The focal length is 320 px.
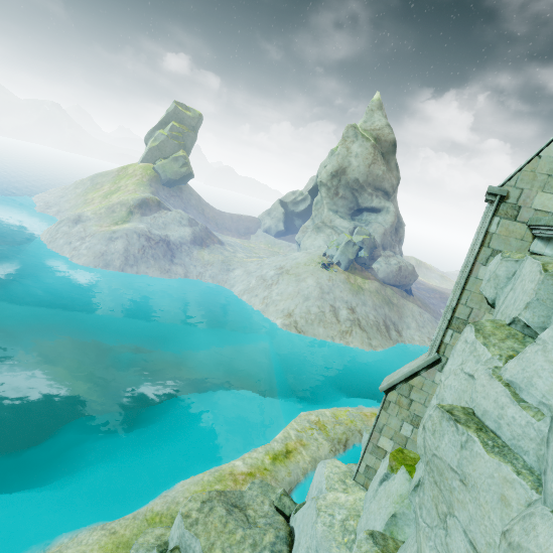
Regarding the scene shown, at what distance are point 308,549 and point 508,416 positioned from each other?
7.92 m

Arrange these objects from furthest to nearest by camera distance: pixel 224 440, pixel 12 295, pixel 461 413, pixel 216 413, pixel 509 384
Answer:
pixel 12 295
pixel 216 413
pixel 224 440
pixel 461 413
pixel 509 384

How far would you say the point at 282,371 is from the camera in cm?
3214

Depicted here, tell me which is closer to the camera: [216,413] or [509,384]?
[509,384]

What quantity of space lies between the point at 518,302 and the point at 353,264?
40632mm

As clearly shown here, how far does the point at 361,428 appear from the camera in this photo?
72.0 feet

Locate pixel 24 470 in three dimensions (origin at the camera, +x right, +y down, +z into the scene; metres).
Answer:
(-13.56, 10.46, 17.91)

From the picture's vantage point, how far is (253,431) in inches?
827

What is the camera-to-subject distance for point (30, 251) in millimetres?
42651

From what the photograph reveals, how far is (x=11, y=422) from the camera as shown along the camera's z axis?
24161mm

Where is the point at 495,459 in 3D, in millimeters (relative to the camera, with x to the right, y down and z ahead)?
(1968, 1648, 2872)

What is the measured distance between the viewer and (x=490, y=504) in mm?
2812

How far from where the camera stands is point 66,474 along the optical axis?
16869 millimetres

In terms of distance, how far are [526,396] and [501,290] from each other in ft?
13.4

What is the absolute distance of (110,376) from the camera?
2866 cm

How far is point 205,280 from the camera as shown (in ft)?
146

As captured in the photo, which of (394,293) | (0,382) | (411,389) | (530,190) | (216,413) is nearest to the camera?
(530,190)

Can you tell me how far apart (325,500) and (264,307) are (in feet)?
97.7

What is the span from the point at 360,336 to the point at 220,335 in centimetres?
1576

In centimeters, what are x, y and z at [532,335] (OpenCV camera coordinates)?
(379, 88, 469)

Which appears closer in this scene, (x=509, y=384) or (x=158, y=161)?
(x=509, y=384)

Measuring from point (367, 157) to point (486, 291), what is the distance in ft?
161
